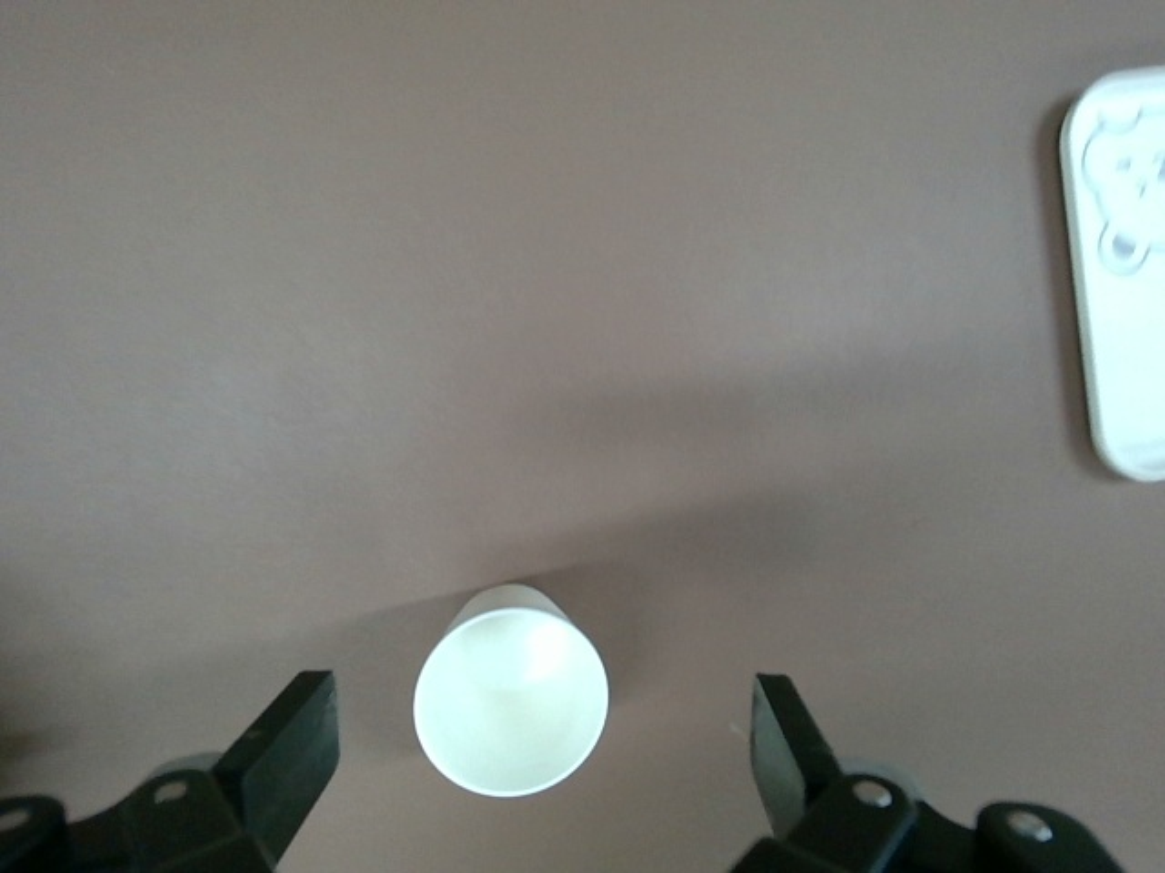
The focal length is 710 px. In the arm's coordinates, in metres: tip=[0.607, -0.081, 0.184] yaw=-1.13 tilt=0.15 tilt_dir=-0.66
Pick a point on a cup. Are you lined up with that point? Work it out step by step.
Cup: at (492, 744)
Where the gripper would land: (516, 560)
Gap right in the picture ≈ -0.014 m
Gap up in the picture ≈ -0.070 m
Picture right, in the arm's axes = (cos(yaw), sin(yaw)) = (cos(-1.13), sin(-1.13)) = (0.427, -0.904)
Picture up, in the arm's axes = (-sin(yaw), cos(yaw)) = (0.904, 0.427)
Move = gap right × picture right + gap up × picture up = -0.014 × (0.427, -0.904) + (-0.070) × (0.904, 0.427) = (-0.069, -0.017) m
New position = tip + move = (0.607, -0.081) + (-0.069, -0.017) = (0.538, -0.098) m
Distance to move = √((-0.069)² + (-0.017)²) = 0.071 m
Lined up (within 0.02 m)? 0.071 ≥ 0.02, so no
